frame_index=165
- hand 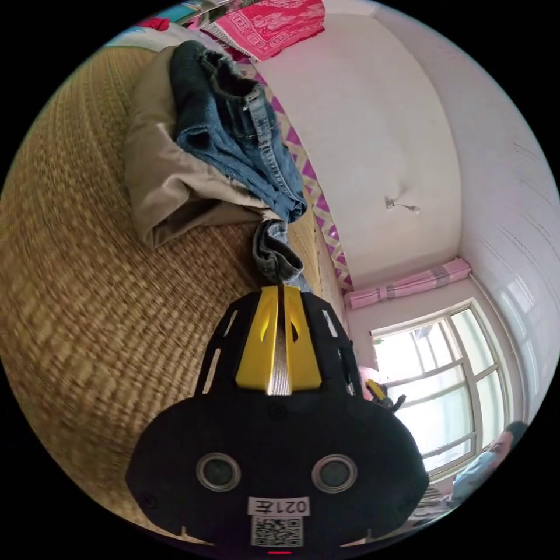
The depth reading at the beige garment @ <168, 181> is 8.9 centimeters.
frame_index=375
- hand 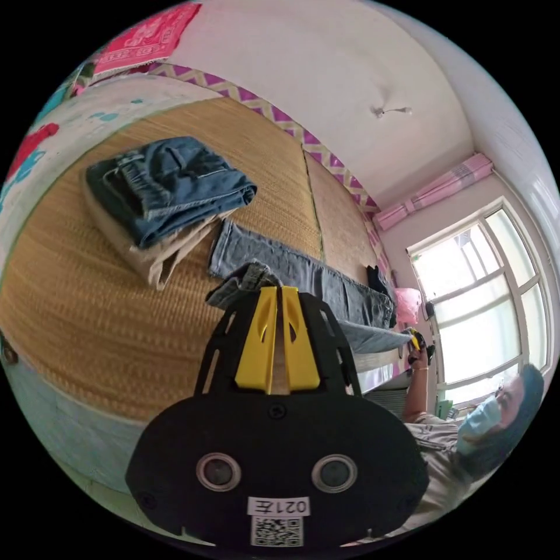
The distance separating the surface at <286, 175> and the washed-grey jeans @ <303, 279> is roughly 69.0 centimeters.
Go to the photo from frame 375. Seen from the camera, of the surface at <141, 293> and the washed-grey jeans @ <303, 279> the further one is the washed-grey jeans @ <303, 279>.
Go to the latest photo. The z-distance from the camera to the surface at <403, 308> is 131.8 centimeters.
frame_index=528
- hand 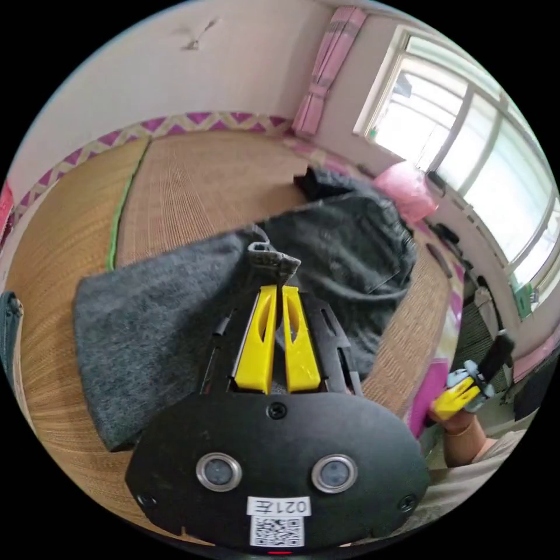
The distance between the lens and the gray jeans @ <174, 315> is 20.0 centimeters.
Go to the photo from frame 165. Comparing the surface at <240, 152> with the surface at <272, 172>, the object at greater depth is the surface at <272, 172>.
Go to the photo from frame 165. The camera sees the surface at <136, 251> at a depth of 10.5 centimeters.
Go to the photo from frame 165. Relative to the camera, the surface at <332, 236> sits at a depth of 220.6 centimeters.
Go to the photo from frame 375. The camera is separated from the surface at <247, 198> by 49.7 centimeters.
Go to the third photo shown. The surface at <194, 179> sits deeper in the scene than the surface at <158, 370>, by 28.7 centimeters.
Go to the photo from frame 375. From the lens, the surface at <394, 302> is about 117.8 centimeters away.
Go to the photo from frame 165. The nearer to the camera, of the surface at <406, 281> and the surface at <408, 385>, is the surface at <408, 385>.
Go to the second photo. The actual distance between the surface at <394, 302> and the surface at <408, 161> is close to 207.0 centimeters.
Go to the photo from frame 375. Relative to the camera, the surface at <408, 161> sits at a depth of 149.2 centimeters.
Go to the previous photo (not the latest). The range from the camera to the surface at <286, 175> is 86.6 centimeters.
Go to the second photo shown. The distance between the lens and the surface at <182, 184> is 26.8 centimeters.
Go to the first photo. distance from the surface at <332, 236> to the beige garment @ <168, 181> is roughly 234.2 centimeters
